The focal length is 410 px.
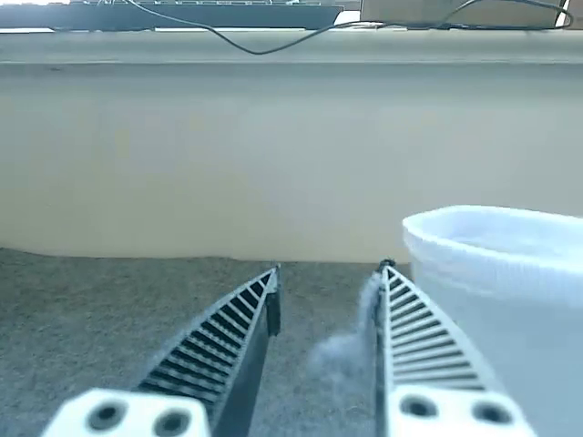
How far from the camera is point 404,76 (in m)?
0.447

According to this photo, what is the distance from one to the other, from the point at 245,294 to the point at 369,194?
39.9 centimetres

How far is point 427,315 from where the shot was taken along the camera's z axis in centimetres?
10.5

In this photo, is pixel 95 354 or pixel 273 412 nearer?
pixel 273 412

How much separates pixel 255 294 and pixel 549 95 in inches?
18.49

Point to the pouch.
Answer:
[496,264]

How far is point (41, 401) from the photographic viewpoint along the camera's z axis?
31.6 centimetres

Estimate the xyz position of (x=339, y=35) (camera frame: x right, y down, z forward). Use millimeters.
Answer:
(47, -183, 412)

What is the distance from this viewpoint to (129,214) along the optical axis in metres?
0.516

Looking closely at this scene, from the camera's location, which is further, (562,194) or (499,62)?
(562,194)

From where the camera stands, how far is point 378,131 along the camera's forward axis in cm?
47.4

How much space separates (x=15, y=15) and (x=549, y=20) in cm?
53.3

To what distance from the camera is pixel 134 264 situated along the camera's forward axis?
1.723 feet

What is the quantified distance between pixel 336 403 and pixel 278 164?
27.3cm

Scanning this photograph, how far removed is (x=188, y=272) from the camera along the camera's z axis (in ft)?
1.669

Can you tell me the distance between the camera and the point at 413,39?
1.368ft

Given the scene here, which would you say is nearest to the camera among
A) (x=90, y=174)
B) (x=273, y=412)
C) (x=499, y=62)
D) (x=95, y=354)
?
(x=273, y=412)

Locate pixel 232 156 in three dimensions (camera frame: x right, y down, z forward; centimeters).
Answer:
(-7.1, -7.3, 48.7)
